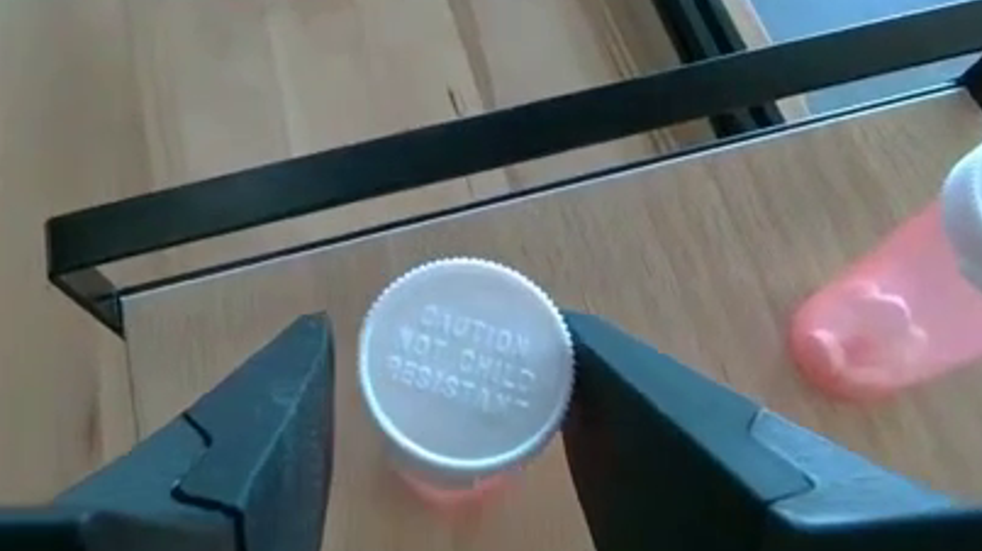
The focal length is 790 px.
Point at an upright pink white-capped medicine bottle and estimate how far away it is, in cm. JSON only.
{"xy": [464, 381], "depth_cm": 9.4}
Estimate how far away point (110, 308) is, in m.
0.158
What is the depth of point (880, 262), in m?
0.131
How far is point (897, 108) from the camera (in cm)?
18.2
